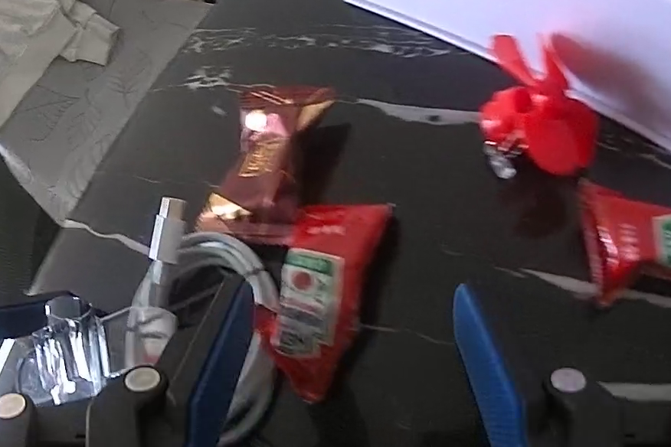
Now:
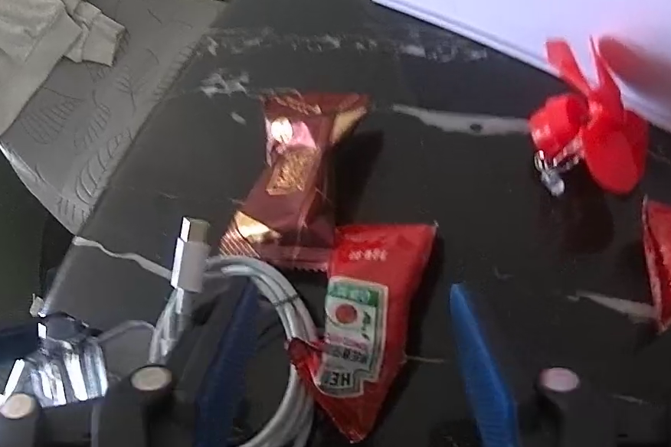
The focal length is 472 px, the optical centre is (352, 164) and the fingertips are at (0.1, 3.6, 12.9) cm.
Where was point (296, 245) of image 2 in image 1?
[263, 222]
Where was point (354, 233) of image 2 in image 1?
[316, 211]
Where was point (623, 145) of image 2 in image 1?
[564, 133]
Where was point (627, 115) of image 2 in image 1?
[573, 105]
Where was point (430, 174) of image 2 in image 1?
[389, 160]
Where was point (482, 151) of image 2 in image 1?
[439, 139]
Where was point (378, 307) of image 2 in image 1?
[332, 276]
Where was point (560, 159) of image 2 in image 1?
[507, 146]
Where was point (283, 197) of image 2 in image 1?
[254, 178]
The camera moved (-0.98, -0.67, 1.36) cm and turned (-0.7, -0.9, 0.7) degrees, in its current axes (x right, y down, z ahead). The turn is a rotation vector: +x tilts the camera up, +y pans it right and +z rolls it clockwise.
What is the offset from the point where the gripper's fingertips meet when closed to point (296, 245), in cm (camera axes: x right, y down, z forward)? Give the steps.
Same point in image 1: (263, 222)
Lens distortion: small
Without the rotation = (263, 222) rotated by (0.7, 0.9, -0.7) degrees = (271, 217)
Shift in y = 217 - 245 = -28 px
Pixels from centre = 217 - 164 = 53 px
Depth = (focal length * move down - pixels from centre * move ahead) / shift = (472 * (-0.67) - 53 * 1.36) / (-28) = (-316.24 - 72.08) / (-28) = -388.32 / (-28) = 13.9 cm
Right of the camera = (x - centre x) * depth / focal length = (296 - 352) * 13.9 / 472 = -1.6 cm
Down from the camera = (y - centre y) * depth / focal length = (245 - 164) * 13.9 / 472 = 2.4 cm
Offset = (right, down, depth) - fingertips = (-1.6, 2.4, 13.9) - (0.1, 3.6, 12.9) = (-1.7, -1.2, 1.0) cm
If I closed now, would that point be between the fingertips? maybe
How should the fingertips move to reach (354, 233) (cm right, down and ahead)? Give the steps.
Same point in image 1: (316, 211)
Lens distortion: small
Without the rotation = (316, 211) rotated by (0.7, 0.9, -0.7) degrees = (324, 206)
Shift in x = 324 - 354 = -30 px
Pixels from centre = 324 - 352 = -28 px
Depth = (focal length * move right - pixels from centre * move ahead) / shift = (472 * (-0.98) - (-28) * 1.36) / (-30) = (-462.56 - (-38.08)) / (-30) = -424.48 / (-30) = 14.1 cm
Right of the camera = (x - centre x) * depth / focal length = (354 - 352) * 14.1 / 472 = 0.1 cm
Down from the camera = (y - centre y) * depth / focal length = (233 - 164) * 14.1 / 472 = 2.1 cm
Offset = (right, down, depth) - fingertips = (0.1, 2.1, 14.1) - (0.1, 3.6, 12.9) = (0.0, -1.5, 1.2) cm
If I closed now, would that point be between the fingertips? no
